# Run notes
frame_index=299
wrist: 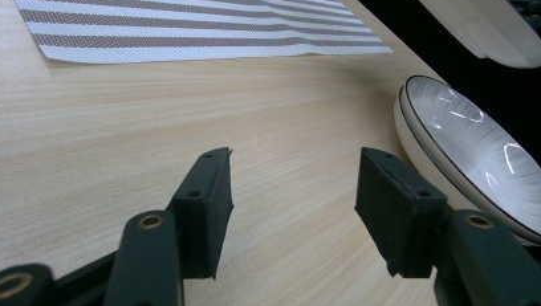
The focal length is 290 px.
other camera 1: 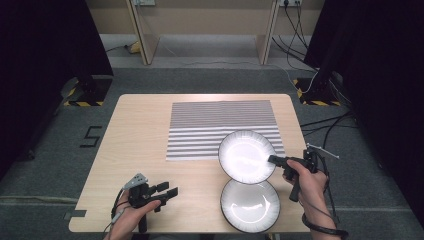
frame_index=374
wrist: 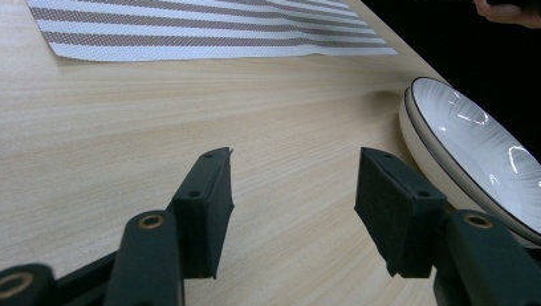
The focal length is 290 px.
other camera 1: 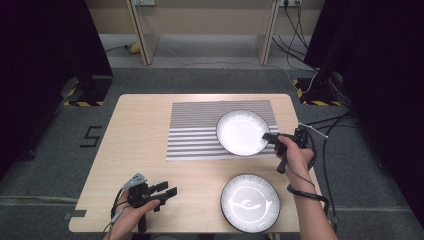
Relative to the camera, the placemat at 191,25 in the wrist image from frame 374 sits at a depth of 22.9 cm.
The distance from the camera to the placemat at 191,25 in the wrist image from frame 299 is 23.4 cm.
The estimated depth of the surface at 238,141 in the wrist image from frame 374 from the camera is 17.9 cm.
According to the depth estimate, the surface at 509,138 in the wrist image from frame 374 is 31.9 cm from the camera.
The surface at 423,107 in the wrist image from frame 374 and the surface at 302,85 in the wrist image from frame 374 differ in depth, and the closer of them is the surface at 302,85 in the wrist image from frame 374.
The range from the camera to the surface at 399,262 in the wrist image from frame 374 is 7.6 cm.
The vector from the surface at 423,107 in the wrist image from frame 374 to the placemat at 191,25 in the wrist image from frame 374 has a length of 24.9 cm.
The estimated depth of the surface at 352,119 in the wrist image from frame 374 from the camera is 25.9 cm.
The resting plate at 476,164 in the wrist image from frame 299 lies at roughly 31.1 cm from the camera.
